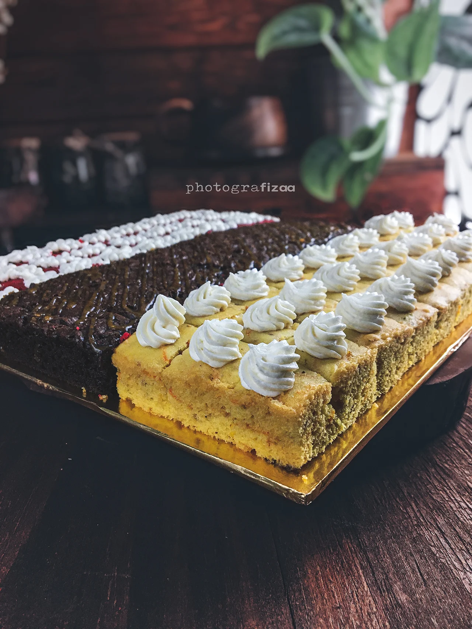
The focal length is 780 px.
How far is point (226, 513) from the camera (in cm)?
40.6
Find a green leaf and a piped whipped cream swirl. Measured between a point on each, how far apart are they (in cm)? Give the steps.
Green leaf: at (365, 167), depth ≈ 71.9 cm
Piped whipped cream swirl: at (269, 368), depth ≈ 40.9 cm
Difference across the image ≈ 19.2 cm
Depth difference = 71.9 − 40.9 = 31.0 cm
Total distance = √(difference across the image² + depth difference²) = √(19.2² + 31.0²) = 36.5 cm
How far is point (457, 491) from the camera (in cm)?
41.5
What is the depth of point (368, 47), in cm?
67.7
